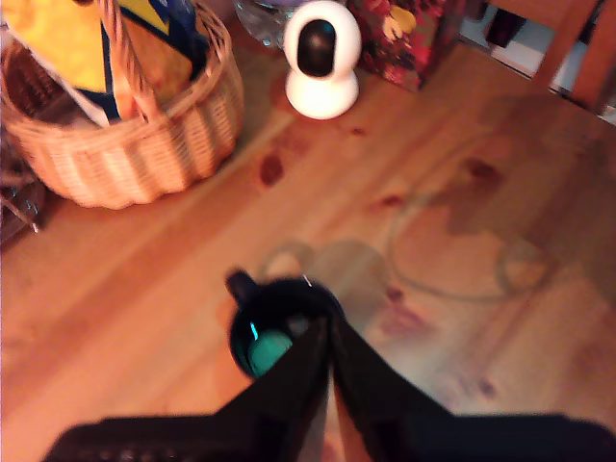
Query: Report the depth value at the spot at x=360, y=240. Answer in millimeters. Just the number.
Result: 441
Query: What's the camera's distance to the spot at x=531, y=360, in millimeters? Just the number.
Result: 384
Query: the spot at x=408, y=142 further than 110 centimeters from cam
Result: no
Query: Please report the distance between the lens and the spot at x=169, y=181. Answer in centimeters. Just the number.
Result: 43.2
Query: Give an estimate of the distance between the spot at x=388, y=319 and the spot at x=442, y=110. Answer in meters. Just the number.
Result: 0.267
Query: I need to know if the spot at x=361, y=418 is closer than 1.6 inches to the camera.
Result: no
